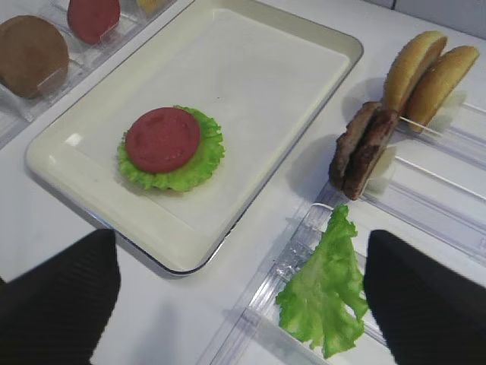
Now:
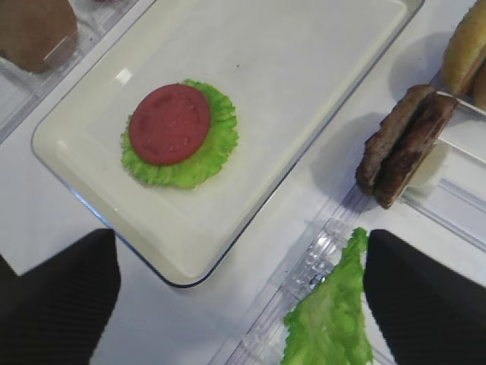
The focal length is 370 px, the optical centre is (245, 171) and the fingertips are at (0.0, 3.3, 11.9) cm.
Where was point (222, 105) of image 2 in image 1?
[208, 125]
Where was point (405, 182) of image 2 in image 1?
[368, 170]
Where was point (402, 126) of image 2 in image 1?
[362, 128]
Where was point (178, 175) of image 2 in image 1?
[172, 180]
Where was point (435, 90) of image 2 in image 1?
[382, 105]
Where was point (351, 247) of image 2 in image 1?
[335, 212]
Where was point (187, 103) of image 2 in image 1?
[179, 123]
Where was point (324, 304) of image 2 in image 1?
[317, 264]
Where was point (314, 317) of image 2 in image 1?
[307, 280]
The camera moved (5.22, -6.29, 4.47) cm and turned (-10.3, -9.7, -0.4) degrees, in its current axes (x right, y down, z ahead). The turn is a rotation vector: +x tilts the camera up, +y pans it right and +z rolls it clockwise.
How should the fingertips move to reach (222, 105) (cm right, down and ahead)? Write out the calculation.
In image 1: (208, 125)
Lens distortion: small
With the camera's turn undone = (208, 125) rotated by (10.3, 9.7, 0.4) degrees = (271, 55)
Parallax in y = 55 - 105 = -50 px
Pixels from centre = 55 - 171 = -116 px
Depth = (focal length * move down - pixels from centre * move ahead) / parallax = (370 * (-6.29) - (-116) * 4.47) / (-50) = (-2327.3 - (-518.52)) / (-50) = -1808.78 / (-50) = 36.2 cm
Right of the camera = (x - centre x) * depth / focal length = (222 - 245) * 36.2 / 370 = -2.3 cm
Down from the camera = (y - centre y) * depth / focal length = (105 - 171) * 36.2 / 370 = -6.5 cm
Offset = (right, down, depth) - fingertips = (-2.3, -6.5, 36.2) - (0.0, 3.3, 11.9) = (-2.3, -9.8, 24.3) cm
Between the fingers? no
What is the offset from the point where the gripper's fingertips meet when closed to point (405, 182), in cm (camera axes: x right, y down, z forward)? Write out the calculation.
In image 1: (368, 170)
Lens distortion: small
With the camera's turn undone = (368, 170) rotated by (10.3, 9.7, 0.4) degrees = (446, 101)
Parallax in y = 101 - 182 = -81 px
Pixels from centre = 101 - 171 = -70 px
Depth = (focal length * move down - pixels from centre * move ahead) / parallax = (370 * (-6.29) - (-70) * 4.47) / (-81) = (-2327.3 - (-312.9)) / (-81) = -2014.4 / (-81) = 24.9 cm
Right of the camera = (x - centre x) * depth / focal length = (405 - 245) * 24.9 / 370 = 10.8 cm
Down from the camera = (y - centre y) * depth / focal length = (182 - 171) * 24.9 / 370 = 0.7 cm
Offset = (right, down, depth) - fingertips = (10.8, 0.7, 24.9) - (0.0, 3.3, 11.9) = (10.8, -2.6, 13.0) cm
Between the fingers? no
